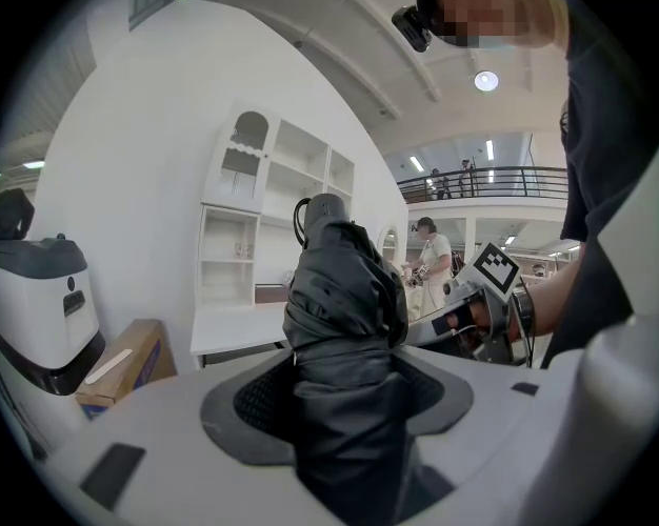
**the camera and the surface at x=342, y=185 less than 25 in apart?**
No

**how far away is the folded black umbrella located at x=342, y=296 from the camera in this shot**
89 mm

